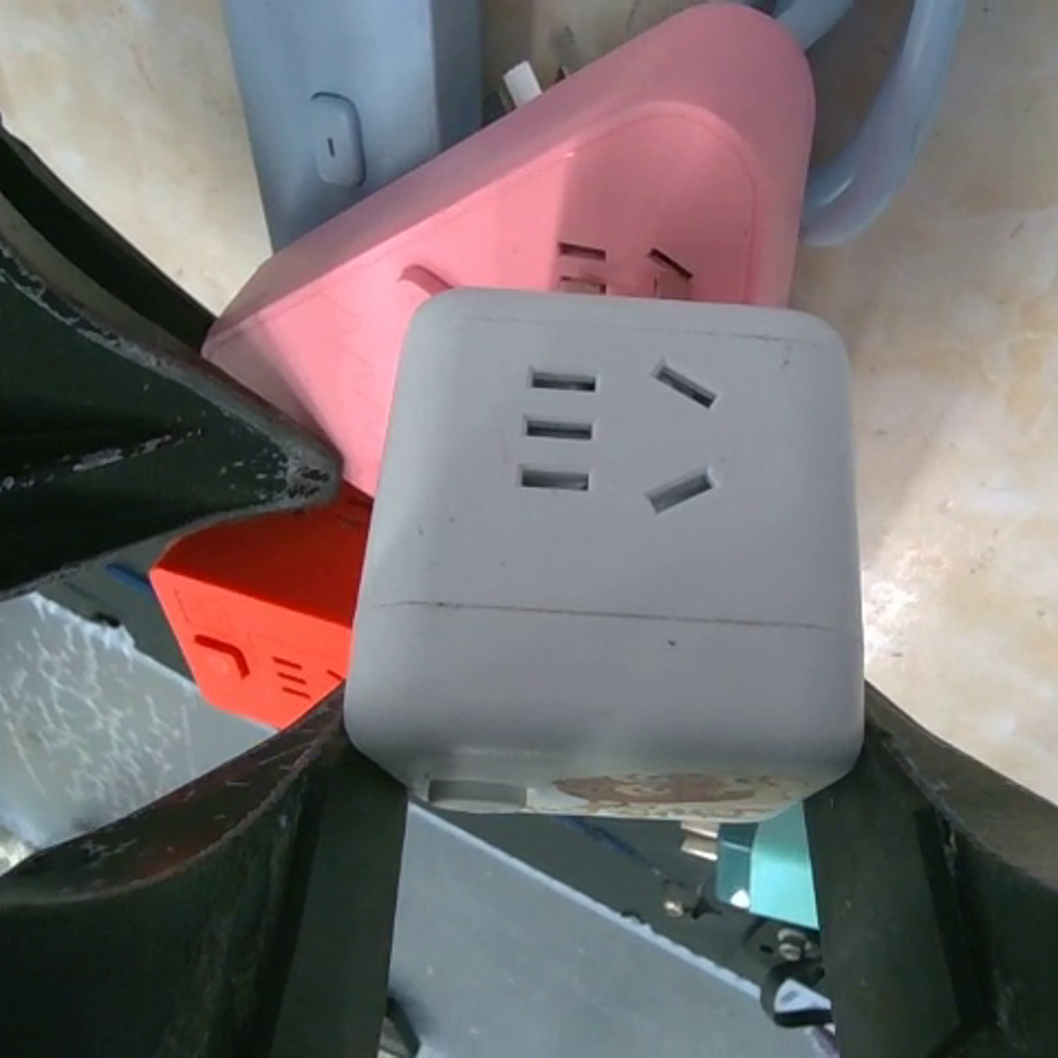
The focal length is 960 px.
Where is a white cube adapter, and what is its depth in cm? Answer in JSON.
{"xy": [611, 552], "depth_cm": 10.7}
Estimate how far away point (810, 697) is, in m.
0.104
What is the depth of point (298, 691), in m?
0.229
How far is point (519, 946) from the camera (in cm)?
50.5
